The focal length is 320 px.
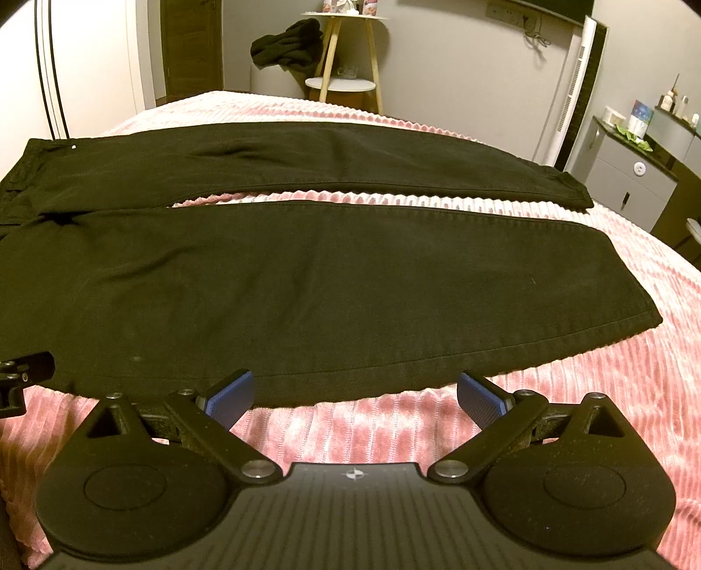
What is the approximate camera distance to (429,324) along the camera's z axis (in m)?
0.248

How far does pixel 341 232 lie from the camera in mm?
303

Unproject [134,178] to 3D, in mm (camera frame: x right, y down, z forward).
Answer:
(-267, -155, 339)

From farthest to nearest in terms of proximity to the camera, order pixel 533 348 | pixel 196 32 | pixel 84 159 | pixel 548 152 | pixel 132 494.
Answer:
1. pixel 196 32
2. pixel 548 152
3. pixel 84 159
4. pixel 533 348
5. pixel 132 494

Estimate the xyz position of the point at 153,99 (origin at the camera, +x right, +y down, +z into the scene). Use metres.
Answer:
(-0.998, -1.037, 1.276)

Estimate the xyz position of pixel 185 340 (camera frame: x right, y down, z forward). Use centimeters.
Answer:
(-11.6, 2.8, 21.9)

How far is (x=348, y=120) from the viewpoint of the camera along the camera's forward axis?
19.27 inches

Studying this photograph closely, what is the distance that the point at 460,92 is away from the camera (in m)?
1.633

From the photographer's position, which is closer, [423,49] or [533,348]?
[533,348]

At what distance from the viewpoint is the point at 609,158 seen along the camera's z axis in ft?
3.479

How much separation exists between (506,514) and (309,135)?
18.48 inches

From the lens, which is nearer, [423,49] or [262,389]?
[262,389]

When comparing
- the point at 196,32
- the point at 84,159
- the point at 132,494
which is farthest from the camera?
the point at 196,32

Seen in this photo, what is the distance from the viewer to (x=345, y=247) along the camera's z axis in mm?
291

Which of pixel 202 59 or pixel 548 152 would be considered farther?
pixel 202 59

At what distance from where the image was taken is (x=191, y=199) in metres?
0.329

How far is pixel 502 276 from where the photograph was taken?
0.938 feet

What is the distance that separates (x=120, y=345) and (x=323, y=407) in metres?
0.158

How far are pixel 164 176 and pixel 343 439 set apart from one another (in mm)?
357

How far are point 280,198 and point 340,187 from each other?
0.220 feet

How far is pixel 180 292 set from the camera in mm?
245

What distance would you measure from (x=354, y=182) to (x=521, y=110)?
179.9 centimetres

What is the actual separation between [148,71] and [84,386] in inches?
67.71
